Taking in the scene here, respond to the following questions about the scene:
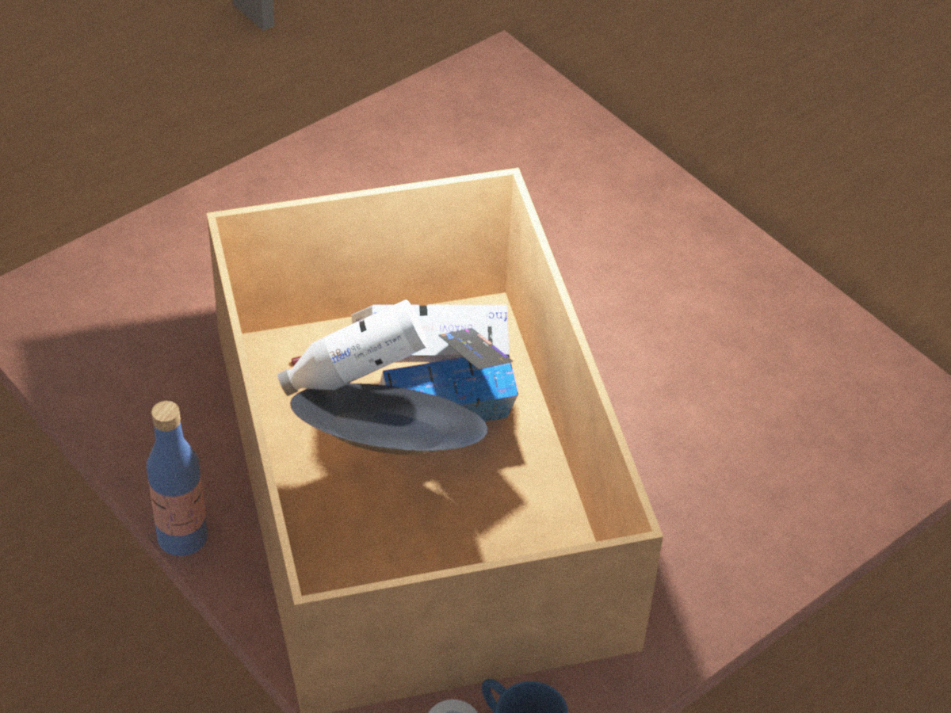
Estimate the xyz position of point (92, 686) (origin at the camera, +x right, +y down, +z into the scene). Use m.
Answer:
(-0.613, 0.528, 2.987)

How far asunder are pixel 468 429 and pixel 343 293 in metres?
0.361

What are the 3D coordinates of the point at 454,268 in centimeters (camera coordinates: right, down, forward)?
(-2.8, -11.6, 248.1)

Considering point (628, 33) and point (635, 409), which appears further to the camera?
point (628, 33)

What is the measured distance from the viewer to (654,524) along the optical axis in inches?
79.11

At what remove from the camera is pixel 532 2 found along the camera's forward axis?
423.2 centimetres

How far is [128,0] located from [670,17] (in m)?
1.217

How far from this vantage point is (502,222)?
2.439m

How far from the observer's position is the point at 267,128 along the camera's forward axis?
3.910 m

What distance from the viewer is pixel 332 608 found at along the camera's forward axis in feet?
6.380

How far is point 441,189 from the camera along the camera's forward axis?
7.771 feet

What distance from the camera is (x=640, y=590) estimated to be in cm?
206.7

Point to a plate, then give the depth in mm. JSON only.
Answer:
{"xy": [389, 418], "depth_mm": 2221}

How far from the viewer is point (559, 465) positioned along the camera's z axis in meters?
2.340

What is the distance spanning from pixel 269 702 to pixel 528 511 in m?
0.873

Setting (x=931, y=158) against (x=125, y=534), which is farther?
(x=931, y=158)

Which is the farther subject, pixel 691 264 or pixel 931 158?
pixel 931 158

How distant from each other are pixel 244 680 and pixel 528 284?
3.180 feet
